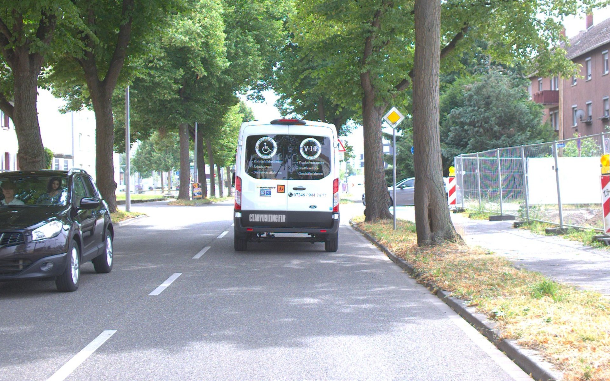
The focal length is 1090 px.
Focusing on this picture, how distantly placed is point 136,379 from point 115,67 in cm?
2819

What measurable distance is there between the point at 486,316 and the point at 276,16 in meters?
52.0

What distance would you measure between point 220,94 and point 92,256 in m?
44.2

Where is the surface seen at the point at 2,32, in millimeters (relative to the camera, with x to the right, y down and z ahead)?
(-7356, -3739, 26630)

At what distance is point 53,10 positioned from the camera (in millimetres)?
23758

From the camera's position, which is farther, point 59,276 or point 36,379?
point 59,276

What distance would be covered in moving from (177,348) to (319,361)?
1.33 m

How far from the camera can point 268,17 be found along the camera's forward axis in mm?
60595

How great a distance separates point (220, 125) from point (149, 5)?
3579 centimetres

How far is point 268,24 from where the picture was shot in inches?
2444

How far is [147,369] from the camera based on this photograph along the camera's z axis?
27.7ft

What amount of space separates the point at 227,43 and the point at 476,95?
13798 millimetres

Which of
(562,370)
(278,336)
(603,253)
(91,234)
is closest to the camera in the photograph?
(562,370)

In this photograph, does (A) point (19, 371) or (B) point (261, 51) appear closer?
(A) point (19, 371)

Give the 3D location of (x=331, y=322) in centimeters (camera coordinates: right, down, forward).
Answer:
(29, 138, 1115)

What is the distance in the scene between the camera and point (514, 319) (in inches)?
392

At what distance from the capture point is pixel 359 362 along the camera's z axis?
879 centimetres

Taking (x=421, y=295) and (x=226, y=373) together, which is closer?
(x=226, y=373)

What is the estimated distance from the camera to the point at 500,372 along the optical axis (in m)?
8.35

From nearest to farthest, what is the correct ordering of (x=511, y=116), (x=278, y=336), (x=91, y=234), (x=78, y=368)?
(x=78, y=368) < (x=278, y=336) < (x=91, y=234) < (x=511, y=116)

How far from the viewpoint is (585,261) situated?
1670 centimetres

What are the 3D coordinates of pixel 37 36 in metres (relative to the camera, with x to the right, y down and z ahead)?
(-6.03, -3.39, 24.76)

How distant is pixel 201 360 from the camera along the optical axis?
882 cm
